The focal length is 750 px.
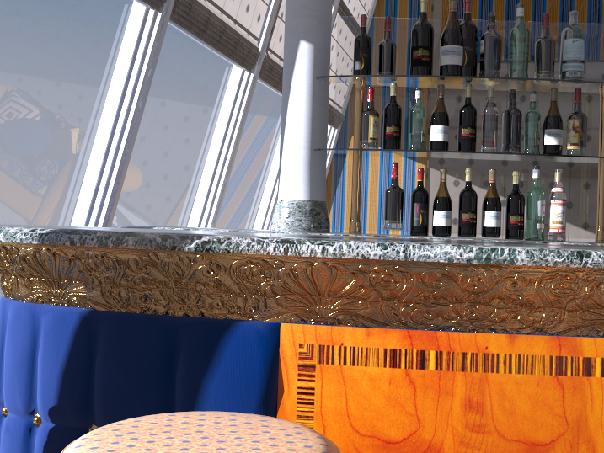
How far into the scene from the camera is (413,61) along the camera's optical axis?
2634 mm

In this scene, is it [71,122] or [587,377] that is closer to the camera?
[587,377]

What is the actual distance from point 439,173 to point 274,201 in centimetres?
410

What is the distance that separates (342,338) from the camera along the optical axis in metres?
1.44

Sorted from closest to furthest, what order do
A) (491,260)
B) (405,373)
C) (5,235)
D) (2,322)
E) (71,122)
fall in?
(491,260)
(405,373)
(5,235)
(2,322)
(71,122)

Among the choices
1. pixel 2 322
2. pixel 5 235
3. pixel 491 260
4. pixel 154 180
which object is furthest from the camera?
pixel 154 180

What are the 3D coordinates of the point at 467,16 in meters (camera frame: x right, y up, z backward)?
(0.59, 0.75, -2.63)

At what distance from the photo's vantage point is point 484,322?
1402 millimetres

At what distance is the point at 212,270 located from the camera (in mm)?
1433

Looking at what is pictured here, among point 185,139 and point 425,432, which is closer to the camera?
point 425,432

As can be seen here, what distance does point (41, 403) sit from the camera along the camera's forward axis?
1600mm

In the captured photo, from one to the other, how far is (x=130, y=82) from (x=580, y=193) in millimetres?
2290

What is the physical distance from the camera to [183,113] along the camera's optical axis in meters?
27.2

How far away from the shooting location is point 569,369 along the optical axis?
140 cm

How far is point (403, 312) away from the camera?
141cm

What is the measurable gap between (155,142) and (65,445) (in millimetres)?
25666

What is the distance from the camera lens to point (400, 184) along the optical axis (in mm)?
2761

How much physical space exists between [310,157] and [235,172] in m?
25.9

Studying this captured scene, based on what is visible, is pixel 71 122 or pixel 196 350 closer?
pixel 196 350

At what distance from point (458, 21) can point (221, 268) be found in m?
1.74

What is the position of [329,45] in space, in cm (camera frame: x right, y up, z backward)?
(10, 68, -278)

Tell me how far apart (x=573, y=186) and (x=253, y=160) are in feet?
86.7

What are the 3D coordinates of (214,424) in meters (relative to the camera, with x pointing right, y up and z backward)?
(-0.13, -0.30, -1.13)
